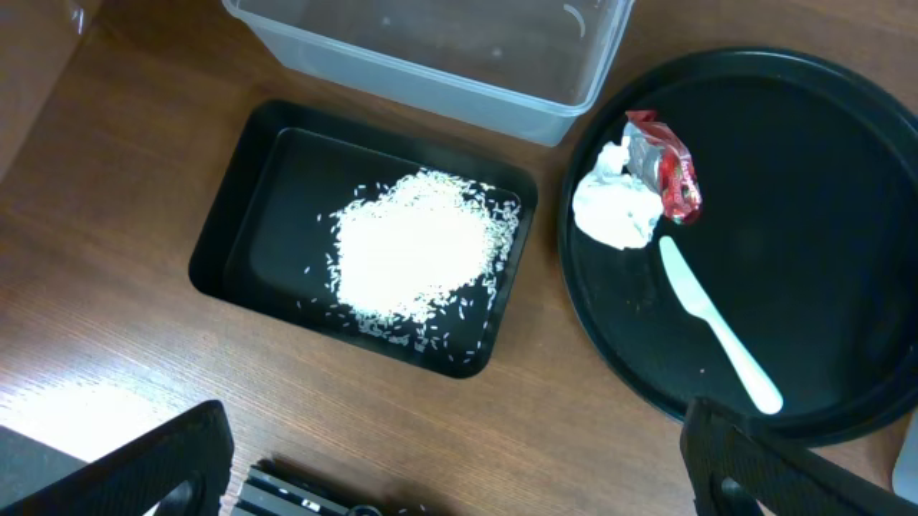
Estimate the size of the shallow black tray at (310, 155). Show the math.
Actual size ≈ 27.3 cm
Opposite edges: (221, 186), (511, 281)
Size in pixels = sqrt((511 - 221)^2 + (281 - 186)^2) = 305 px
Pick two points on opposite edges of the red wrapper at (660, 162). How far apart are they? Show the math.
Actual size ≈ 9.7 cm
Opposite edges: (630, 124), (699, 210)
Size in pixels = sqrt((699 - 630)^2 + (210 - 124)^2) = 110 px
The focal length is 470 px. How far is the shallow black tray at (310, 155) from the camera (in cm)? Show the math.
Distance = focal length * actual size / size in pixels = 470 * 27.3 / 305 = 42.1 cm
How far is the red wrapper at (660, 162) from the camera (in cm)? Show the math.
Distance = focal length * actual size / size in pixels = 470 * 9.7 / 110 = 41.4 cm
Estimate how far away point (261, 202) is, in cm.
44.3
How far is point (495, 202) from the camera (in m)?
0.437
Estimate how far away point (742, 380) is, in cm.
40.3
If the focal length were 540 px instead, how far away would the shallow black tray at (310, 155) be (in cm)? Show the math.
Distance = focal length * actual size / size in pixels = 540 * 27.3 / 305 = 48.3 cm
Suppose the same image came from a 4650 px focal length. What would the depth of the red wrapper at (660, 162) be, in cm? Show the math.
Distance = focal length * actual size / size in pixels = 4650 * 9.7 / 110 = 410.0 cm
